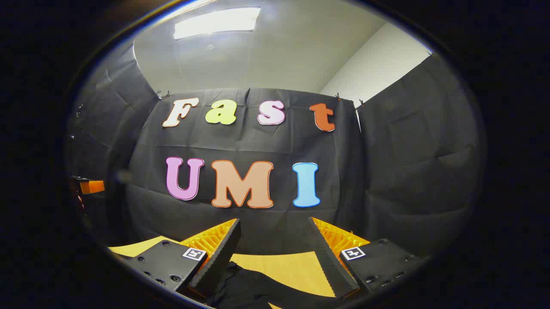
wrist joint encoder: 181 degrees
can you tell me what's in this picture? a fisheye view past two open gripper jaws shows a yellow surface and a black cloth backdrop with colorful letters spelling "fast umi".
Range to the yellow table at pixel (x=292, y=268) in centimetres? 52.4
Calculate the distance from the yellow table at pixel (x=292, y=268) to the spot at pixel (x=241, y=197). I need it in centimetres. 53.9
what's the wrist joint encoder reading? 181 degrees
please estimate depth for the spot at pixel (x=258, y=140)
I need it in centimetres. 91.3
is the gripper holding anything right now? no, nothing between the jaws
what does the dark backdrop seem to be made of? fabric
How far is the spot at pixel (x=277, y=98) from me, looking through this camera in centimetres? 103.2
